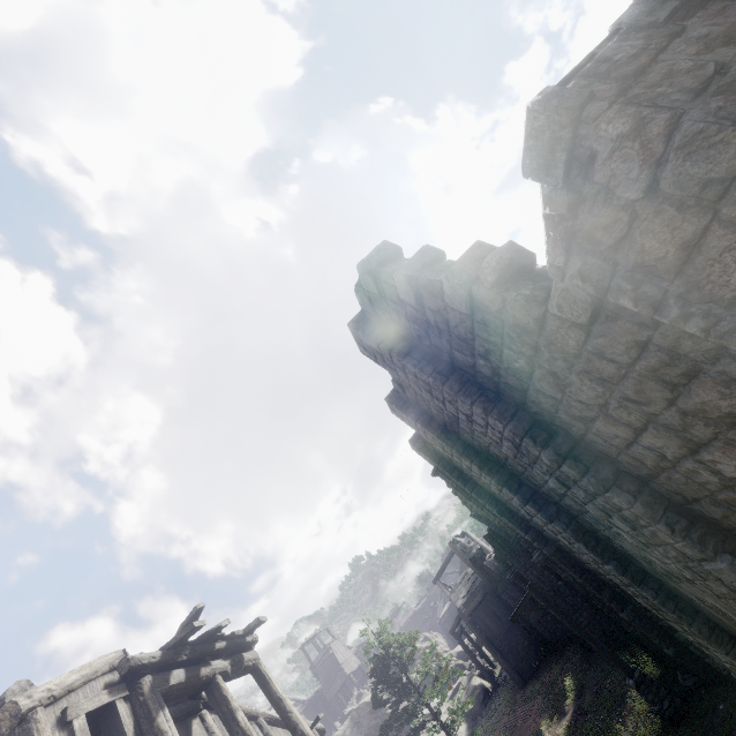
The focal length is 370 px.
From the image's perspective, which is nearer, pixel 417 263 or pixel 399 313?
pixel 417 263

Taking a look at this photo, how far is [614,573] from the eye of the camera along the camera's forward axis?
8.46 meters

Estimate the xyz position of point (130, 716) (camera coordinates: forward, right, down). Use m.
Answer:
(7.12, -4.56, 6.71)

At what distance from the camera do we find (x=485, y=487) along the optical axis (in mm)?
13944

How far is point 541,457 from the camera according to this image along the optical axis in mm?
6158

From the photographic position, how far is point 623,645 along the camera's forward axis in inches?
627

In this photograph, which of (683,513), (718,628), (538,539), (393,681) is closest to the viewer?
(683,513)

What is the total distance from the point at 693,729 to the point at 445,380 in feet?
40.8

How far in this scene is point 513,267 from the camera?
4.18m

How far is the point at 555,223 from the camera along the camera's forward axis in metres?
2.60

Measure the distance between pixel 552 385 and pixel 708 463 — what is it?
69.2 inches

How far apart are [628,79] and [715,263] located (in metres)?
1.12

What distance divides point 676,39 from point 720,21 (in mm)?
238

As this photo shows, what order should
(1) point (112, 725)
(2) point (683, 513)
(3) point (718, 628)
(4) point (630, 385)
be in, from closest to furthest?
(4) point (630, 385), (2) point (683, 513), (1) point (112, 725), (3) point (718, 628)

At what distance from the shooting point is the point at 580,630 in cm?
1241

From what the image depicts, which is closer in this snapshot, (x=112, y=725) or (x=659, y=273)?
(x=659, y=273)

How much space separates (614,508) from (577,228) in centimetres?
499

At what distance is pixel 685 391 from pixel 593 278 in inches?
68.8

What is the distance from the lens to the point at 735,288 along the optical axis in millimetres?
2097

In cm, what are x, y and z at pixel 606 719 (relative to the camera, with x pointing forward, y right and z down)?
(1290, 834, 1226)

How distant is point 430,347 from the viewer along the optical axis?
700 centimetres

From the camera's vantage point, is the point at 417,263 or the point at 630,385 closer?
the point at 630,385

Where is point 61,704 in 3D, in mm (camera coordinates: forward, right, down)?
(6384, -5278, 5797)
